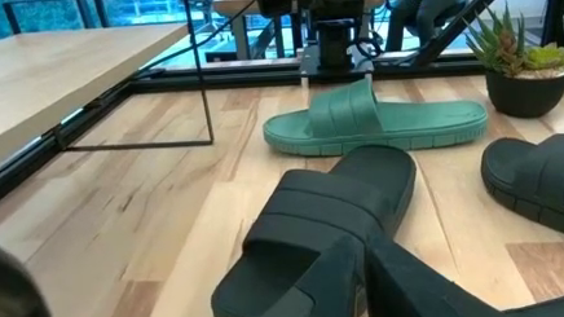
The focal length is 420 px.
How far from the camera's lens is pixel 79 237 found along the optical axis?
390 millimetres

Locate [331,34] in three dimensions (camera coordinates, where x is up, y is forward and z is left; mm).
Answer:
(205, 700, -84)

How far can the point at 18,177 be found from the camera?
508mm

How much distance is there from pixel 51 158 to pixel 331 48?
44.5 cm

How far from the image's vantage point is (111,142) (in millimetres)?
585

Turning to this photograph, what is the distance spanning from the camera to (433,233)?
0.336 metres

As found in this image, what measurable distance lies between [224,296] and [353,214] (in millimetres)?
99

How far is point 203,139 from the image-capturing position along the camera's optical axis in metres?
0.568

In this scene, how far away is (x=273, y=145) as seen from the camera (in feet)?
1.626

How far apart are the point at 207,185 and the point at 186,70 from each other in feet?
1.405

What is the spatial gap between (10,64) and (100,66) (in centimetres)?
9.5

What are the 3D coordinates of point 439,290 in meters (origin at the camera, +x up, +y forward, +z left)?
(-0.023, 0.069, -0.027)

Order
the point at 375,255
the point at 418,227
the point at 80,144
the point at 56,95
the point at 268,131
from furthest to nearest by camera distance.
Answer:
the point at 80,144
the point at 268,131
the point at 418,227
the point at 56,95
the point at 375,255

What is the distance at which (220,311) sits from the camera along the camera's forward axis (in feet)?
0.838

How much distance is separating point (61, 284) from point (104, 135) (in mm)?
315

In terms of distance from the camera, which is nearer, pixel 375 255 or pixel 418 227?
pixel 375 255

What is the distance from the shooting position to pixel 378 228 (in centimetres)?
28.2

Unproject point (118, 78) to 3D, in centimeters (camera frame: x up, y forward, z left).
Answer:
(5.9, 32.8, 12.1)

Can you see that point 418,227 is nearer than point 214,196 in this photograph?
Yes

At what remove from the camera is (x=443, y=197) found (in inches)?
15.05

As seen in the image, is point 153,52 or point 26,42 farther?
point 26,42

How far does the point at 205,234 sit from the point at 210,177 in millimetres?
106

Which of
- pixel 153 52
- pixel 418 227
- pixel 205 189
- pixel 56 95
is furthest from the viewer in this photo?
pixel 205 189
